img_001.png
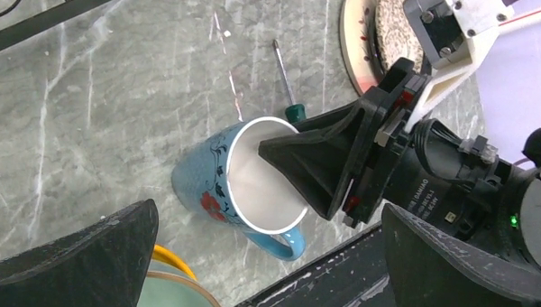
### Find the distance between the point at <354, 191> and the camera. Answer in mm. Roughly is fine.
254 mm

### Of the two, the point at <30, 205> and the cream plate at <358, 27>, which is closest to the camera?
The point at <30, 205>

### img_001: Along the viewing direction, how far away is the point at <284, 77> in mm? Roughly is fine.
433 mm

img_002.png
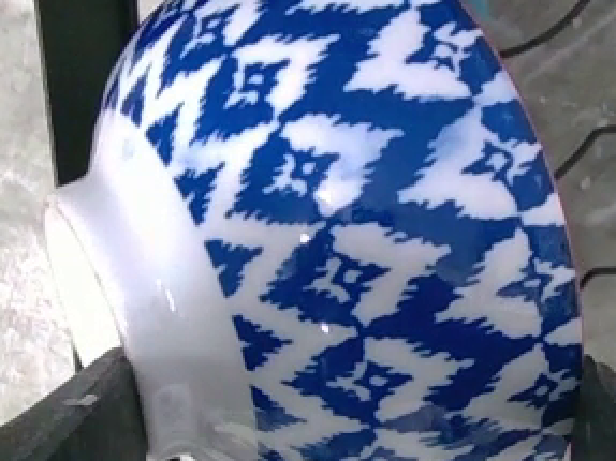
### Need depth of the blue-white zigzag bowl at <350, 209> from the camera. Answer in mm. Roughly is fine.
124 mm

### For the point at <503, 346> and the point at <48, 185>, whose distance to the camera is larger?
The point at <48, 185>

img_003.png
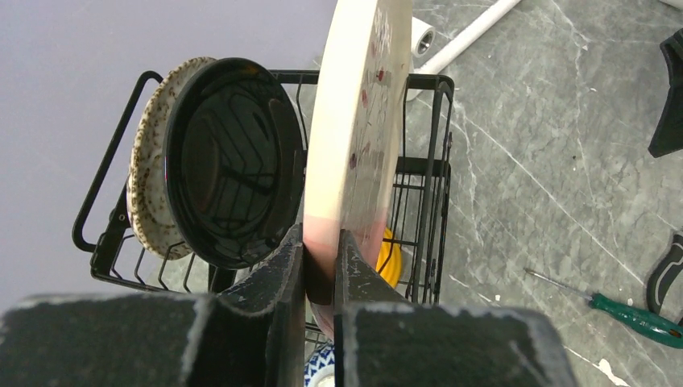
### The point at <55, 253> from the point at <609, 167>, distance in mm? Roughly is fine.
712 mm

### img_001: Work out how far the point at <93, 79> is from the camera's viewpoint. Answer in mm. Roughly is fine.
306 mm

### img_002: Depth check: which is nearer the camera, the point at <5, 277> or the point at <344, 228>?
The point at <344, 228>

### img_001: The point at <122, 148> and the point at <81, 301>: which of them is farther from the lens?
The point at <122, 148>

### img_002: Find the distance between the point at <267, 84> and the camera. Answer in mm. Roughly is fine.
131 mm

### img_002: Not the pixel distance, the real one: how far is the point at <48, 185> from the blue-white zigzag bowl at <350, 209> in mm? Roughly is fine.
167 mm

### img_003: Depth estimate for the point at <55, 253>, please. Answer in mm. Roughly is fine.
423 mm

